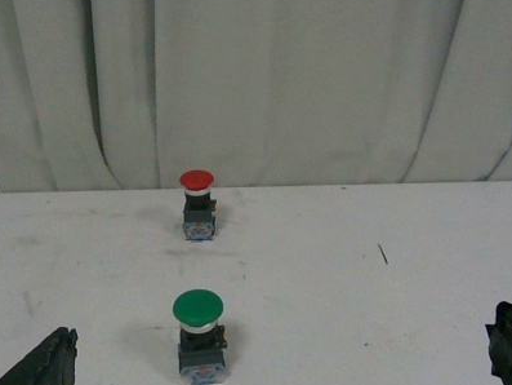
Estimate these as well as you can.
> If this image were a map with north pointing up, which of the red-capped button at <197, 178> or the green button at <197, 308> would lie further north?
The red-capped button.
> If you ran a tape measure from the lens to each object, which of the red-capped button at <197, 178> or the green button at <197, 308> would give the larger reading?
The red-capped button.
